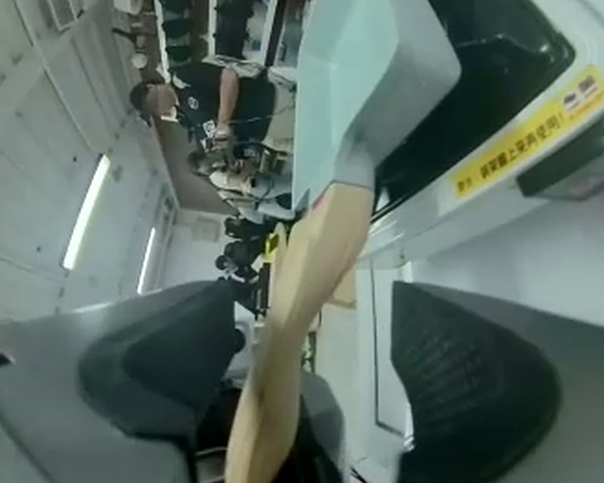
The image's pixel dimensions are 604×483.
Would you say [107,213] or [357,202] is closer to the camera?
[357,202]

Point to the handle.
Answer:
[292, 309]

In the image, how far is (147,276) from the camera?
426.1 cm

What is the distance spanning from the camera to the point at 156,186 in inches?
174.44

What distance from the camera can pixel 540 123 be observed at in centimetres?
7.0

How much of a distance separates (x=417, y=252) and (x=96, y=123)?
337.5 cm

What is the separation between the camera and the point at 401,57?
0.070m

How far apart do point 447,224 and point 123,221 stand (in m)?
4.483

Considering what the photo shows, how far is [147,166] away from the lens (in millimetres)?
4177

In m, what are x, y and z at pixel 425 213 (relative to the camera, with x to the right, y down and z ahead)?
(0.064, -0.012, 0.138)

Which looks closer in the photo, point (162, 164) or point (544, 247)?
point (544, 247)

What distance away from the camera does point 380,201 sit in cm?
18.5

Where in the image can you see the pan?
[373, 52]

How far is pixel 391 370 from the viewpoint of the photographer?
294 millimetres

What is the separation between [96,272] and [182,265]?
147.7 cm

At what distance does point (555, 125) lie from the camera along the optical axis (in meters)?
0.065

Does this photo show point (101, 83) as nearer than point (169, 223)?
Yes

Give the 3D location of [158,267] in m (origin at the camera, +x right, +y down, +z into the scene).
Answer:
(-2.339, 0.514, 4.471)

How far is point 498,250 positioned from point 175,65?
2325 millimetres
